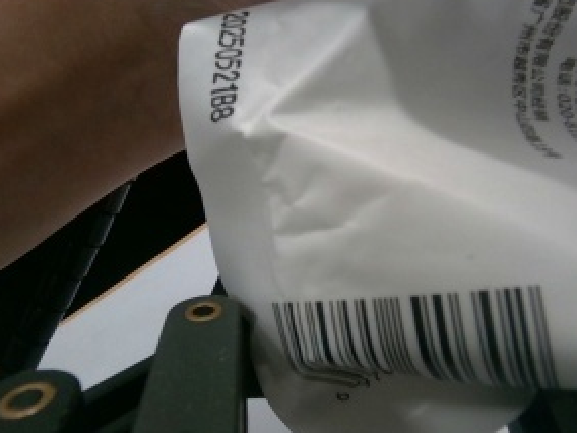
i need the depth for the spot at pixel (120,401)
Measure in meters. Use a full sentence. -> As far as I can tell, the spot at pixel (120,401) is 0.075 m from the camera.
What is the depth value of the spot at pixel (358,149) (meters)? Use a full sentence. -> The spot at pixel (358,149) is at a depth of 0.071 m.
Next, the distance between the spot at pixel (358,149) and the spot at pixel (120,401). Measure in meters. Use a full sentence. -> Measured in 3D, the distance from the spot at pixel (358,149) to the spot at pixel (120,401) is 0.058 m.
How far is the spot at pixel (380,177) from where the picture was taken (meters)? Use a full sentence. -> The spot at pixel (380,177) appears at a camera distance of 0.067 m.
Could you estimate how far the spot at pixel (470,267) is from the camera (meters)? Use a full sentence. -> The distance between the lens and the spot at pixel (470,267) is 0.059 m.
